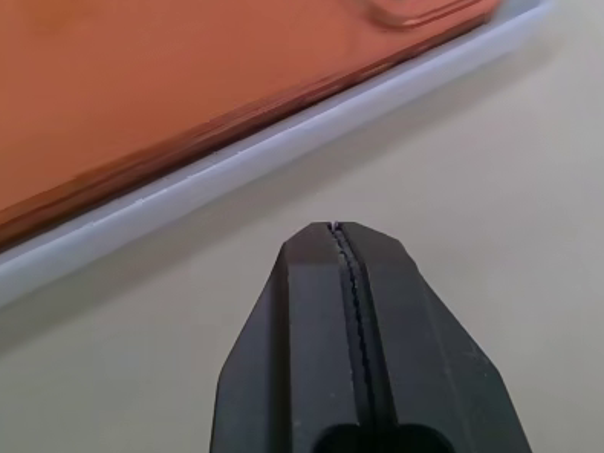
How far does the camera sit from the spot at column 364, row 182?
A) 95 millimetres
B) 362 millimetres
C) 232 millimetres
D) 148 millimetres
D

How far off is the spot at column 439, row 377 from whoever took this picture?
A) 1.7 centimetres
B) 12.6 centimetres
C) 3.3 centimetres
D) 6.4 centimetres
D

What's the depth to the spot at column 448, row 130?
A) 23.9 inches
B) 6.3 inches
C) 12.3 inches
B

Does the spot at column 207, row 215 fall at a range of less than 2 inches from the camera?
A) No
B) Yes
A

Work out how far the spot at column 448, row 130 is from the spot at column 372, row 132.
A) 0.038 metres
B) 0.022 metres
B

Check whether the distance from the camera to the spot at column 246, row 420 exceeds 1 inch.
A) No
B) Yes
B

